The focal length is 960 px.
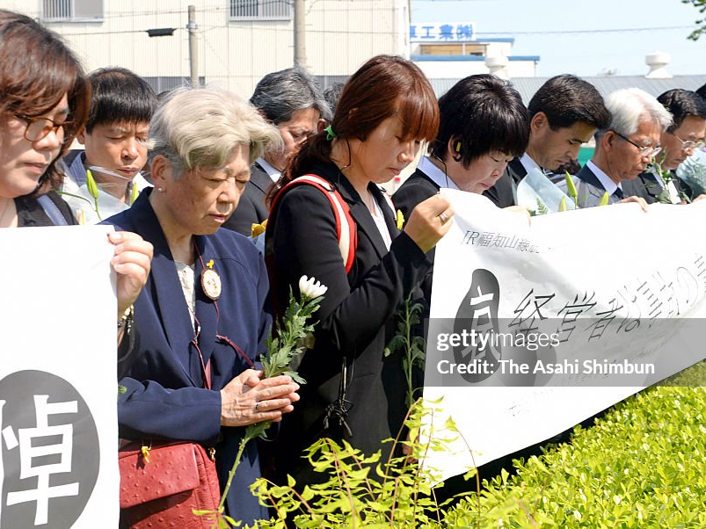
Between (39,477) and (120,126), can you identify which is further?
(120,126)

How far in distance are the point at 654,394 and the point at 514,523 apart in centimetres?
231

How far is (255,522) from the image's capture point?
2.69m

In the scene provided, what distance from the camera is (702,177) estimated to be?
598 centimetres

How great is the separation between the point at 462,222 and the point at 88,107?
1.39m

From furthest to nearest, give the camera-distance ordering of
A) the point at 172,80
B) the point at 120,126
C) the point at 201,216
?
the point at 172,80 > the point at 120,126 > the point at 201,216

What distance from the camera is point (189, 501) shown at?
99.1 inches

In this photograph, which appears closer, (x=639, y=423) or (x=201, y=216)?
(x=201, y=216)

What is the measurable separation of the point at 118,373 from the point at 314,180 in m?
0.95

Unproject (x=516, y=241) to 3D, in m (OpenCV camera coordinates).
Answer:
(0.59, -0.08, 3.49)

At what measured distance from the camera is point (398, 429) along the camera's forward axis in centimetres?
326

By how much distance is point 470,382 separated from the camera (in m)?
3.38

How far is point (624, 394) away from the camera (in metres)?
4.02

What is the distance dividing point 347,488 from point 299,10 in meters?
19.3

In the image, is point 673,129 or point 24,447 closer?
point 24,447

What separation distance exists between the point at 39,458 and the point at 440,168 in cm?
219

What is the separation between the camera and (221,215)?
109 inches

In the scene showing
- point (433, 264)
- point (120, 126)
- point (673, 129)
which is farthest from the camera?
point (673, 129)

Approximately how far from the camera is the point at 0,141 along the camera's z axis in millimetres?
2195

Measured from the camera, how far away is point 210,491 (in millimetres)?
2546

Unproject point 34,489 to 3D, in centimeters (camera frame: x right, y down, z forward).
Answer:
(-73, 51, 218)

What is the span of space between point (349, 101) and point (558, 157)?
6.98 feet

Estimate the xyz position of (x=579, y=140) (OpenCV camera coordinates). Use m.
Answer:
(1.18, -0.65, 5.04)
